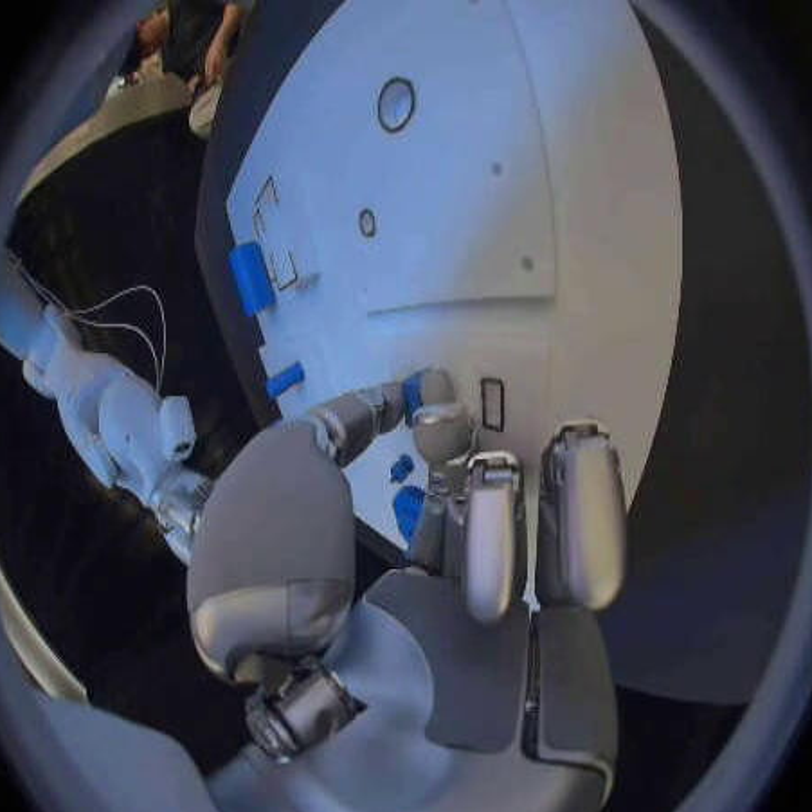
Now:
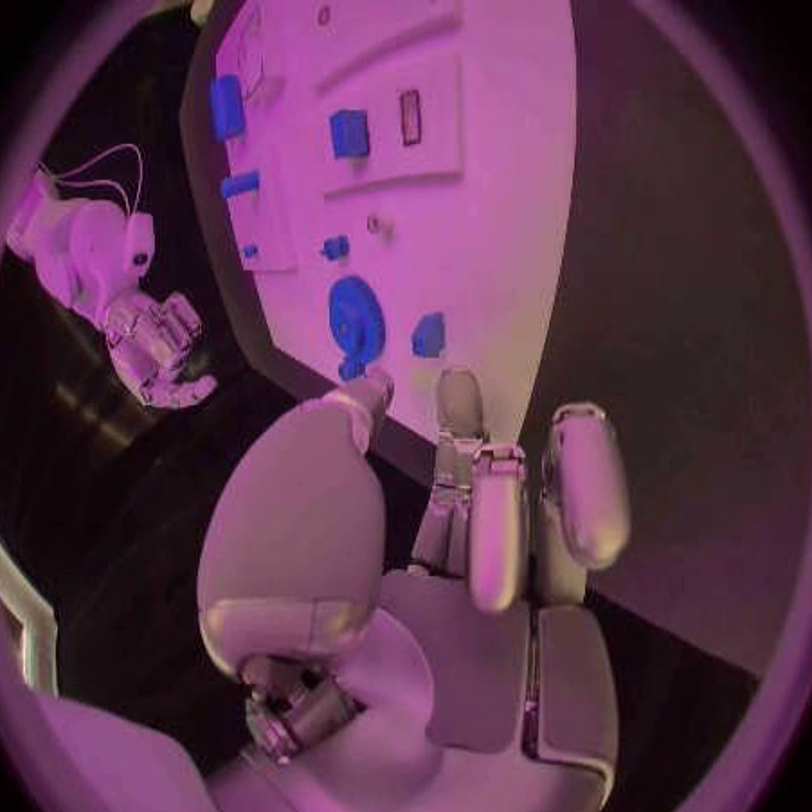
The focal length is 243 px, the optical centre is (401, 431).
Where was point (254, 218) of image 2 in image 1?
[301, 403]
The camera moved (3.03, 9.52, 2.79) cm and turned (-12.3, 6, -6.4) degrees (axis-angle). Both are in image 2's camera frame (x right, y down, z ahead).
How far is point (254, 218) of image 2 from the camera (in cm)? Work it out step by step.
Same point in image 1: (301, 403)
Lens distortion: too large to triangulate
Depth: about 20.6 cm
